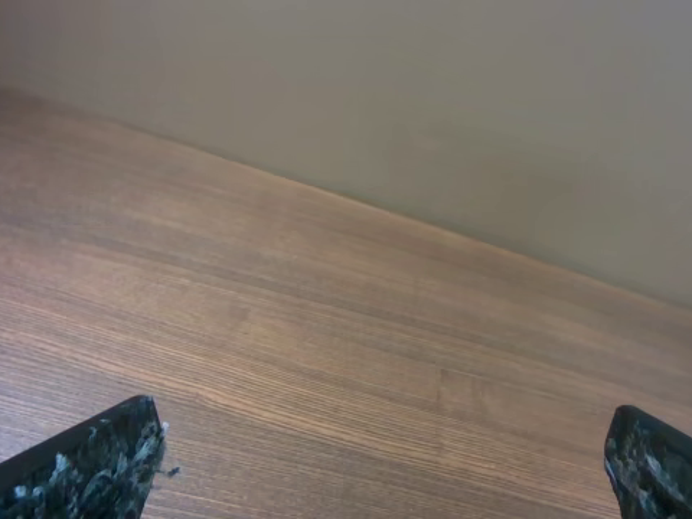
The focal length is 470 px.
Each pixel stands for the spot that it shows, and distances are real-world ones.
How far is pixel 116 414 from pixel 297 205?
19.13 inches

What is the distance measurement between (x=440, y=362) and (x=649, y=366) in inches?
10.14

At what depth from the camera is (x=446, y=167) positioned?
1.949 ft

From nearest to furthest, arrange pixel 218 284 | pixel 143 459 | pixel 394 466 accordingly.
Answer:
pixel 143 459, pixel 394 466, pixel 218 284

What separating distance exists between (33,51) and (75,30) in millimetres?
64

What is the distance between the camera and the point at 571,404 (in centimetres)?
38.0

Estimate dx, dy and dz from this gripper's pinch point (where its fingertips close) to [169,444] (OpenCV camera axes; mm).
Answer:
(-105, 68, 171)

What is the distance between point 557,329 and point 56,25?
2.226 feet

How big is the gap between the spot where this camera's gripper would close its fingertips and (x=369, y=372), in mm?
264

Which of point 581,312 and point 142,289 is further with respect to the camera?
point 581,312

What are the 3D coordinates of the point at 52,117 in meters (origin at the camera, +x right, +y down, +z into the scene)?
(-0.348, -0.170, 0.590)

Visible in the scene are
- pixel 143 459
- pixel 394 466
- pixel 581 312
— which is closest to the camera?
pixel 143 459

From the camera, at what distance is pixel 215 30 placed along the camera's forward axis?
563 mm

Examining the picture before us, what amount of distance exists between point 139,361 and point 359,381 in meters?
0.147

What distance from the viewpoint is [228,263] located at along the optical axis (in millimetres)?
426

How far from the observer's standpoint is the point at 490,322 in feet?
1.500

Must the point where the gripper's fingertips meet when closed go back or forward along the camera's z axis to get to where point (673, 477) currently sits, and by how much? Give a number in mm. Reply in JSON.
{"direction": "back", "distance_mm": 26}

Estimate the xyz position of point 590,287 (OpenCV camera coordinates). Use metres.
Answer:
(0.326, 0.038, 0.594)

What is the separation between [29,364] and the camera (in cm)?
28.8

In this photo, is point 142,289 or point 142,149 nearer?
point 142,289

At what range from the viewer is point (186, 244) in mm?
435

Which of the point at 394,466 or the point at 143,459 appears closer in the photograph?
the point at 143,459

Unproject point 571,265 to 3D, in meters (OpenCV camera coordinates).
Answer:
(0.316, 0.009, 0.627)

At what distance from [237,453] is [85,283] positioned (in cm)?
18.0

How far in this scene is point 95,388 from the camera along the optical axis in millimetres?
286

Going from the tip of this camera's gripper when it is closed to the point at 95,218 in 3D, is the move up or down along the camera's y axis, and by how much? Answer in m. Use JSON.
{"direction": "up", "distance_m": 0.070}

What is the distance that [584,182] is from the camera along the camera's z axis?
57.2cm
